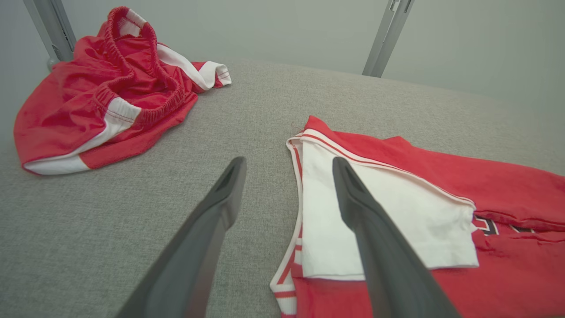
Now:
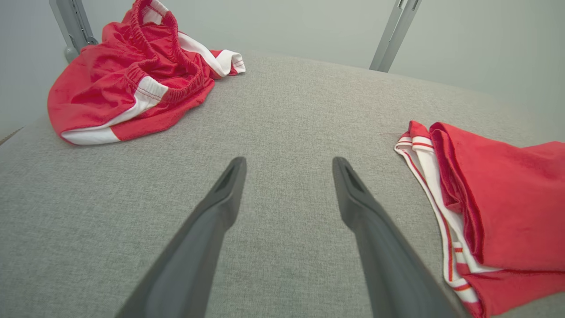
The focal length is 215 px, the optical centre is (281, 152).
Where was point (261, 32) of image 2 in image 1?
[251, 38]
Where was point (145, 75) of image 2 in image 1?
[115, 96]
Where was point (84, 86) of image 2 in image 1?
[54, 107]
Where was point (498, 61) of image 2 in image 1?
[493, 61]
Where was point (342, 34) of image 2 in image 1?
[334, 38]
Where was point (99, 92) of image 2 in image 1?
[67, 116]
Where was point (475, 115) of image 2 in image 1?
[473, 122]
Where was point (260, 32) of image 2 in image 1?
[250, 38]
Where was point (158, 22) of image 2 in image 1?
[136, 34]
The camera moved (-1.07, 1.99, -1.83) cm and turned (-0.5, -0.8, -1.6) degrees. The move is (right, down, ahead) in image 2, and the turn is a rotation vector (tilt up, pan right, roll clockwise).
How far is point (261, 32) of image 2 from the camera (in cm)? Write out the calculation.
Match in image 1: (251, 38)
Lens distortion: small
Corrected for the turn = (251, 38) rotated by (0.5, 0.8, 1.6) degrees = (257, 35)
Shift in x = 257 - 261 = -4 px, too small to triangulate
Estimated depth ~ 69.7 cm
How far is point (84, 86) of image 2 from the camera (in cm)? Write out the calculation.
Match in image 1: (54, 107)
Lens distortion: too large to triangulate
Estimated depth ~ 24.7 cm
